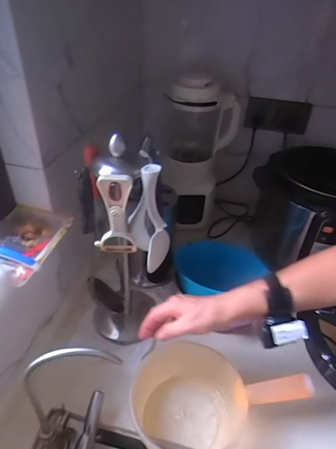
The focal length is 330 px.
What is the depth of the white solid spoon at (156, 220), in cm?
52.9
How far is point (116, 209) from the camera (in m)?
0.492
